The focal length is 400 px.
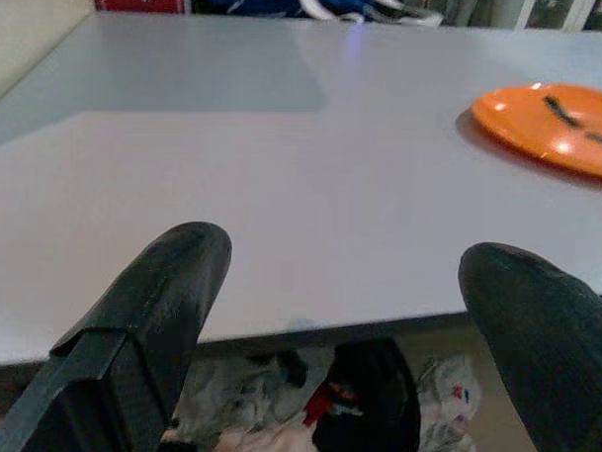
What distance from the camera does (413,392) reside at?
0.87 meters

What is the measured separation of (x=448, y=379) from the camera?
96.7 centimetres

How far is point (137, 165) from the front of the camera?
0.32m

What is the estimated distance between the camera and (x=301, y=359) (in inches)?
30.18

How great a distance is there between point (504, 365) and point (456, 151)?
326mm

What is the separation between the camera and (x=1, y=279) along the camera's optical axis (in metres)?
0.21

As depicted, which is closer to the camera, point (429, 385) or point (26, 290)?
point (26, 290)

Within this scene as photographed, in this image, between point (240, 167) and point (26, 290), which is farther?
point (240, 167)

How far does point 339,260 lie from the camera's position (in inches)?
9.57

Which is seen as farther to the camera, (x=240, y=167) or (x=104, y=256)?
(x=240, y=167)

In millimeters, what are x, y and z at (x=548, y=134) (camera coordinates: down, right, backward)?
(-99, 266, -423)

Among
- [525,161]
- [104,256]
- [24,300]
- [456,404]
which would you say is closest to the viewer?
[24,300]

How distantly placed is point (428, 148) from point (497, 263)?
309mm

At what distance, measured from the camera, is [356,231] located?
0.876 ft

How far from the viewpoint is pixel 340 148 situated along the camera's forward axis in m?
0.36

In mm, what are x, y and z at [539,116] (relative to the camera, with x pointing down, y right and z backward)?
(-128, 279, -460)

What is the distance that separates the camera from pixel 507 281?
0.08 m

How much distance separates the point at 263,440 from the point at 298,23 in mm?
751

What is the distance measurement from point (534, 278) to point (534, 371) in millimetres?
17

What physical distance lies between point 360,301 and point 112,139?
259 millimetres

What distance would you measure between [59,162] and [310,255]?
21.5cm

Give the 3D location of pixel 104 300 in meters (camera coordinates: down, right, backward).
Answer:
(0.013, -0.033, -0.068)

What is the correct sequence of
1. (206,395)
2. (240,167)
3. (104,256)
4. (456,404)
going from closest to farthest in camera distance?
(104,256) → (240,167) → (206,395) → (456,404)
